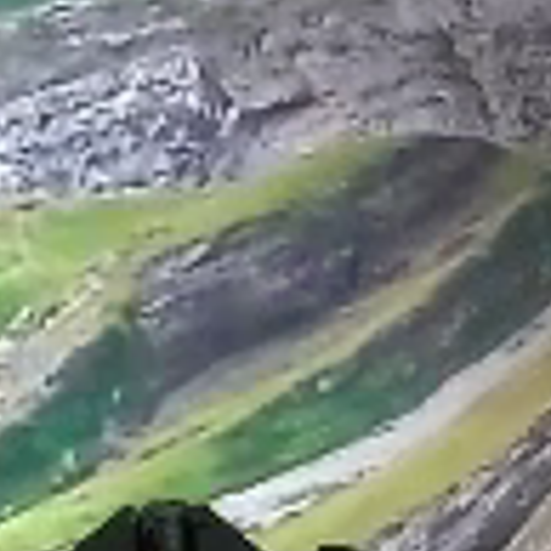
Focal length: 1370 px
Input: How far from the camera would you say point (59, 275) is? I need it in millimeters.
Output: Approx. 325 millimeters
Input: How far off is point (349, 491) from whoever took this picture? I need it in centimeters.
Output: Approx. 35.6 centimeters
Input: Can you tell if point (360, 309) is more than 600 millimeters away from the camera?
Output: No
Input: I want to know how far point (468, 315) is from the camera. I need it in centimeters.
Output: Approx. 39.1 centimeters
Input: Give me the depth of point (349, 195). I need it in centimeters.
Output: Approx. 37.8 centimeters
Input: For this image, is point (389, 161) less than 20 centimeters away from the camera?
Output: No
